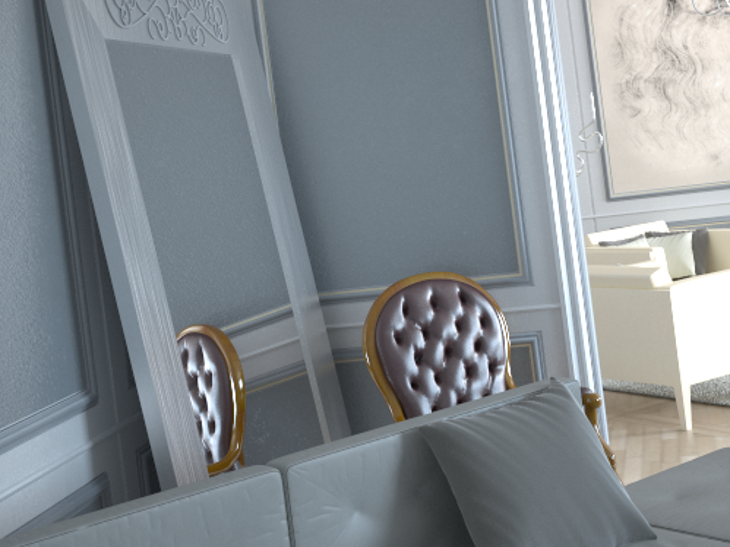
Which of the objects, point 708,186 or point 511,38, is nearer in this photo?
point 511,38

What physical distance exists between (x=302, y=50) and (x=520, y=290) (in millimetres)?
1067

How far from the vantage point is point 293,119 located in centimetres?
431

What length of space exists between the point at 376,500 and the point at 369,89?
1.95 m

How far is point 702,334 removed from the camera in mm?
5169

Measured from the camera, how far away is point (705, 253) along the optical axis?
7.06m

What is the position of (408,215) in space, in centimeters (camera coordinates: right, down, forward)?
(14, -19, 426)

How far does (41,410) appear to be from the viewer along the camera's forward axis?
2.77 meters

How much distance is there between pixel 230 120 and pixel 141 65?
61cm

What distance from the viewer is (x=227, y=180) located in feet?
12.1

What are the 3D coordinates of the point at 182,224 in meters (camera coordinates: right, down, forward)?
(-0.46, -0.13, 3.31)

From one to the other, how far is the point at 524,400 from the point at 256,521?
2.28 feet

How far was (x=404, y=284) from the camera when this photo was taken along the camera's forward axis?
403 centimetres

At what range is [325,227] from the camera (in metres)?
4.33

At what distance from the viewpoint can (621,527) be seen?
8.84 feet

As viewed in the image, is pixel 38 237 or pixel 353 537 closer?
pixel 353 537

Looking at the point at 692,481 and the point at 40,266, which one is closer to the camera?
the point at 40,266

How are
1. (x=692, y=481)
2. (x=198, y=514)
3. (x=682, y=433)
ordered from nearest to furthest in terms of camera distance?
(x=198, y=514)
(x=692, y=481)
(x=682, y=433)

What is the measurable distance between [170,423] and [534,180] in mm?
1674

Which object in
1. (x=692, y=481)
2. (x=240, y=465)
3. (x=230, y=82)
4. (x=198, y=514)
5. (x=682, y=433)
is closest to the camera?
(x=198, y=514)

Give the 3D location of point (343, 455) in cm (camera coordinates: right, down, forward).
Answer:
(-4, 35, 254)

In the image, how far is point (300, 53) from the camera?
14.0ft

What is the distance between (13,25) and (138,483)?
1.14 meters
